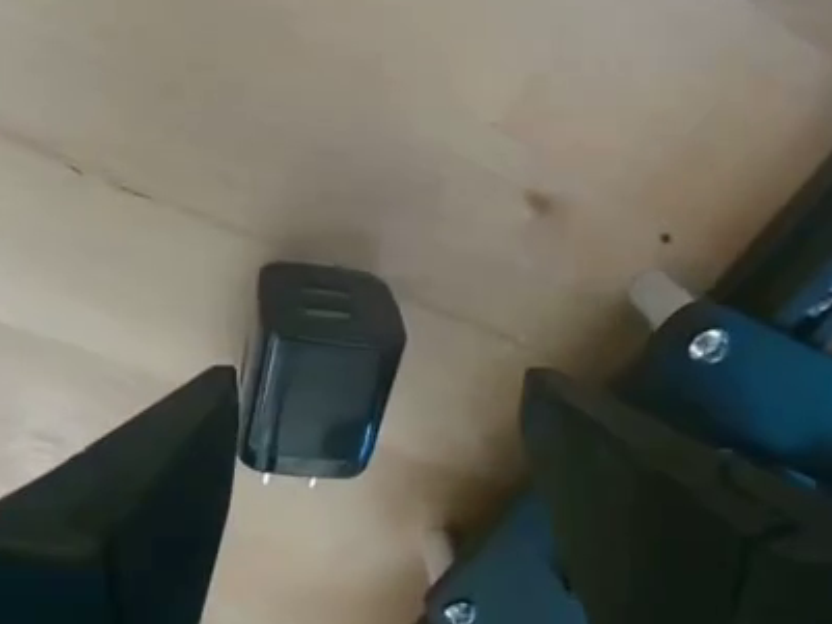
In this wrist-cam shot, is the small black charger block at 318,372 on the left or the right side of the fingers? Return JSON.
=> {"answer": "left"}
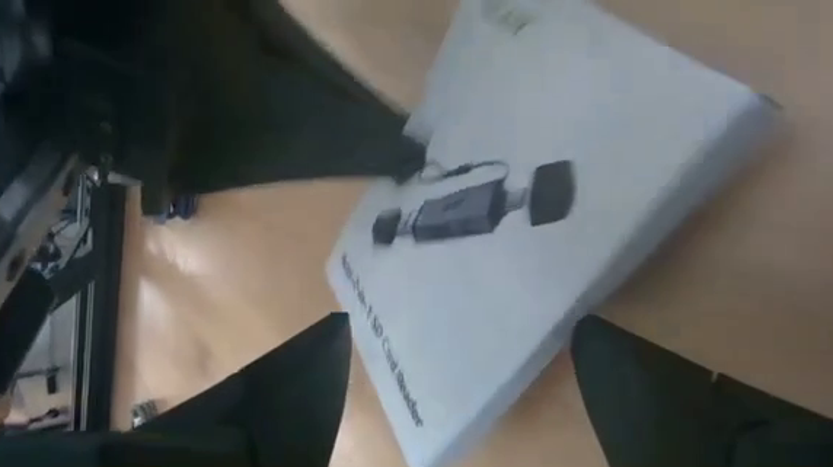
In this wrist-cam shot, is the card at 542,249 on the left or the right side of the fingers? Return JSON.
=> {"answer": "right"}
